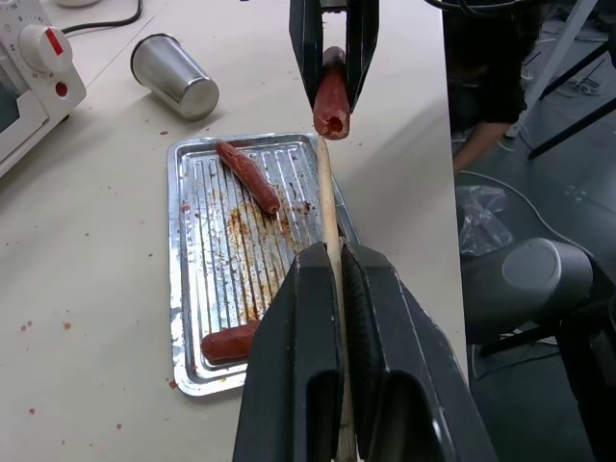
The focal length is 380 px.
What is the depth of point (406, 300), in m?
0.070
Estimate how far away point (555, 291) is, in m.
0.384
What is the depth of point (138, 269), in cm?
27.6
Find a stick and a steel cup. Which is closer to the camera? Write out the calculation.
Stick: pixel (326, 196), depth ≈ 12.1 cm
Steel cup: pixel (173, 77), depth ≈ 35.7 cm
Comparison: 12.1 < 35.7
Closer: stick
